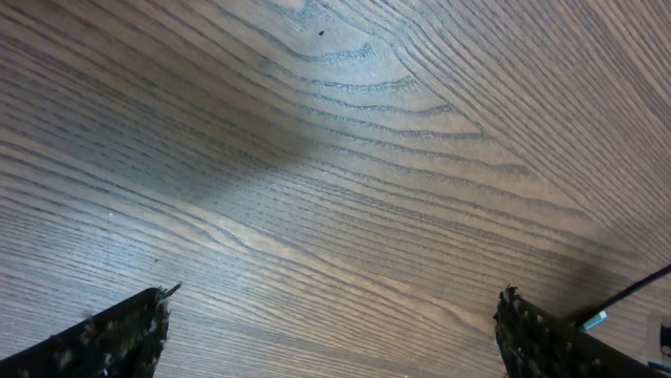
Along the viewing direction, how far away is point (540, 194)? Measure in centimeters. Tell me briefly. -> Point (540, 194) appears at a camera distance of 25.3 centimeters.
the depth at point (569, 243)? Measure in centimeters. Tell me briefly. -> The depth of point (569, 243) is 28.7 centimeters.
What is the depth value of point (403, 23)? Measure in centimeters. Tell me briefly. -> Looking through the camera, point (403, 23) is about 17.4 centimeters away.
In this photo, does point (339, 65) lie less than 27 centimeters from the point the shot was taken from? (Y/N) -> Y
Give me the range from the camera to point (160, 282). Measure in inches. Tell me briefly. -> Point (160, 282) lies at roughly 8.0 inches from the camera.
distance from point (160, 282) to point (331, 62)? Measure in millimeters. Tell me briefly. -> The distance separating point (160, 282) and point (331, 62) is roughly 161 millimeters.
